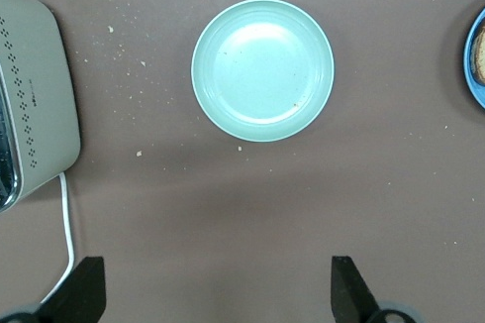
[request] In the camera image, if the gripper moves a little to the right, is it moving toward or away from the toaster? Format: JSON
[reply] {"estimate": "away from"}
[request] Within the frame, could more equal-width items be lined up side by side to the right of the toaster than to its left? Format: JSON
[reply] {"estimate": "yes"}
